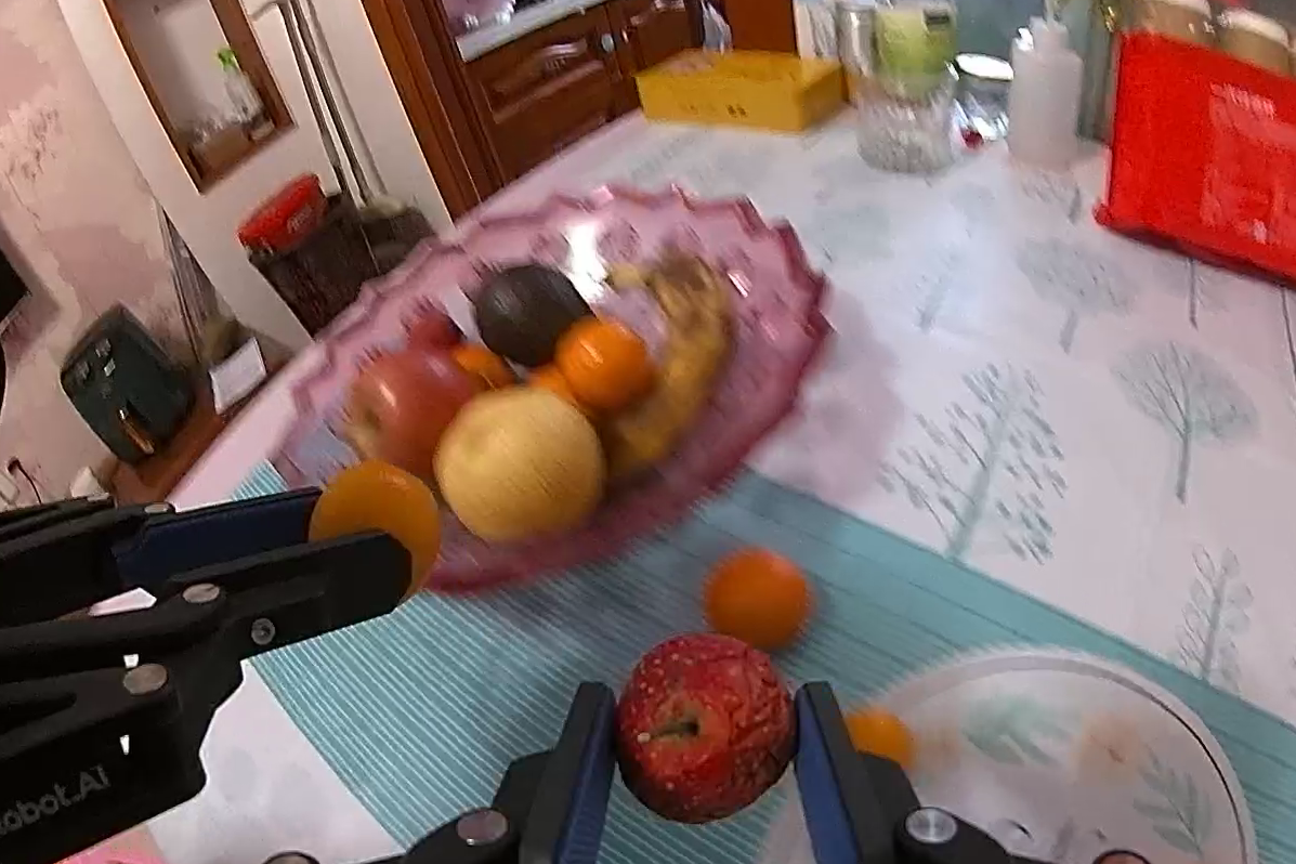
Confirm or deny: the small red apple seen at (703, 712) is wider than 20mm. yes
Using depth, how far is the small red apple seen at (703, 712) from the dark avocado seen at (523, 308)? about 280mm
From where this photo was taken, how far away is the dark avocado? about 325mm
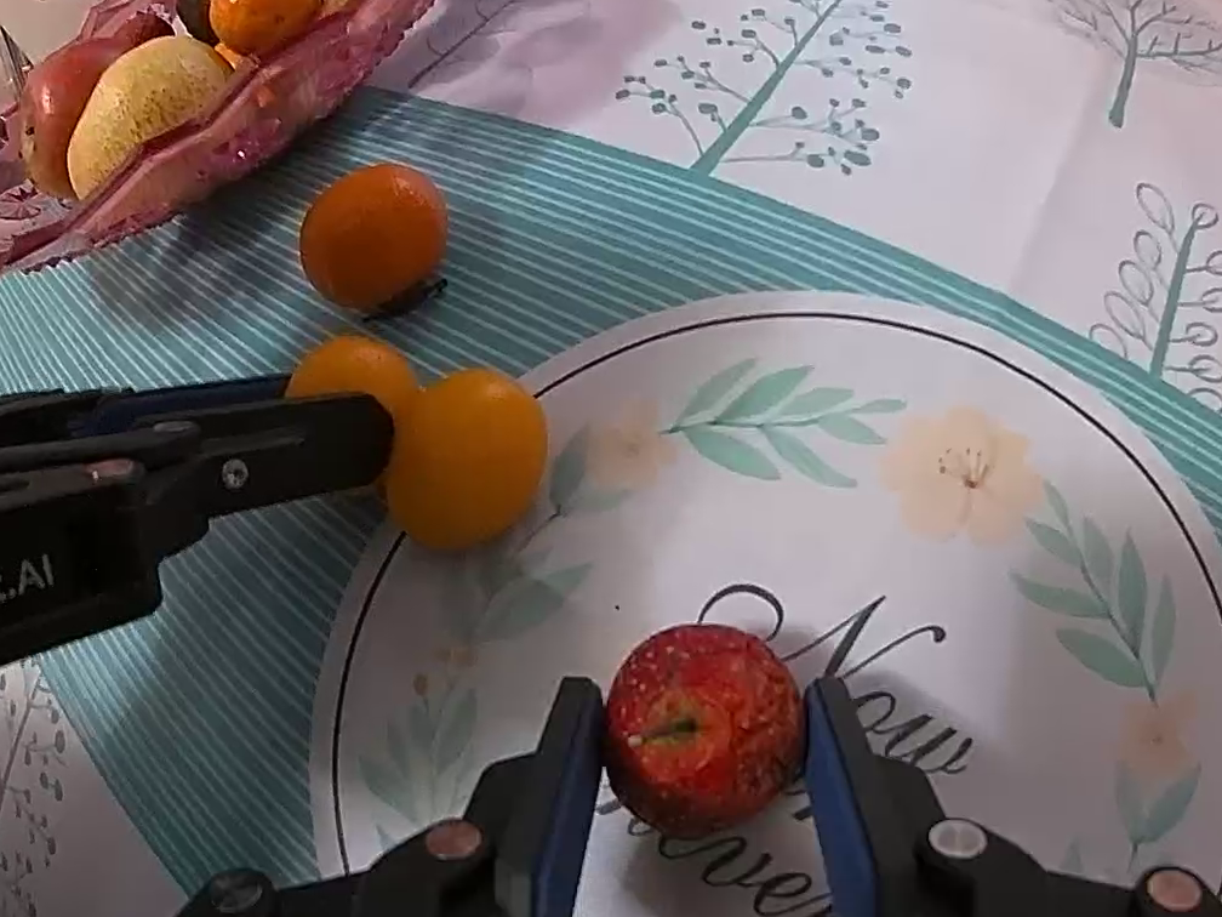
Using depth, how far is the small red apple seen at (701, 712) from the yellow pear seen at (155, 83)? about 231mm
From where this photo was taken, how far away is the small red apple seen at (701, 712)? about 104mm
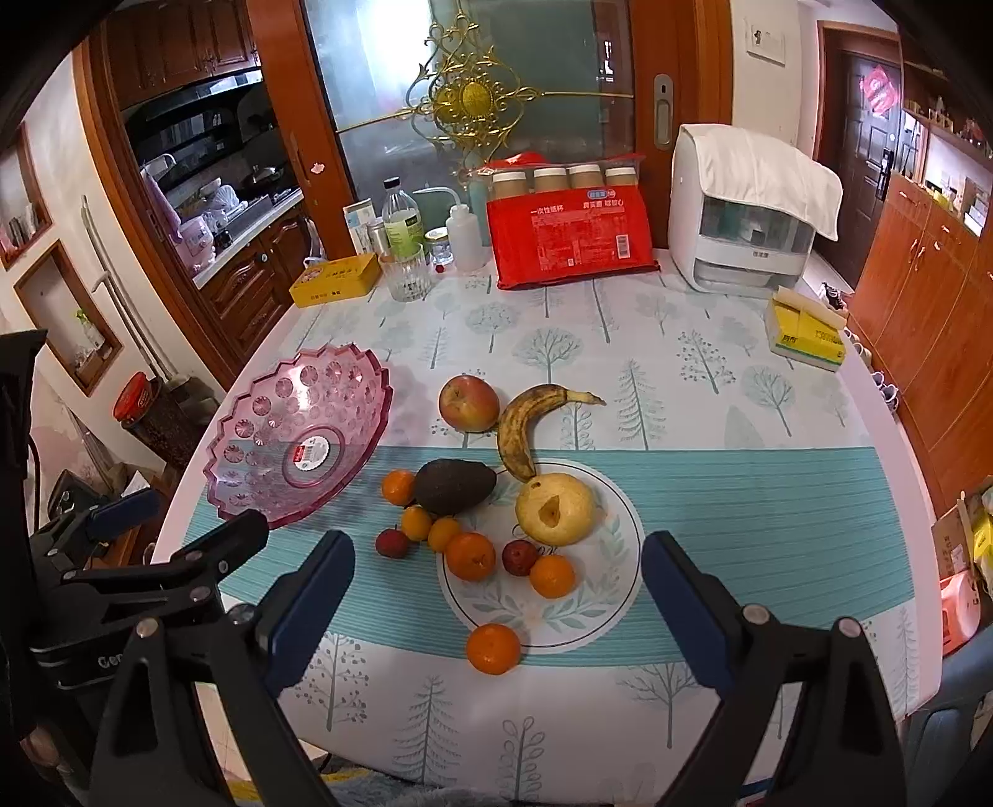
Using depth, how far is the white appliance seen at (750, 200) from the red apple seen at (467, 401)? about 504mm
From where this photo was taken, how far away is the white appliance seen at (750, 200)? about 389mm
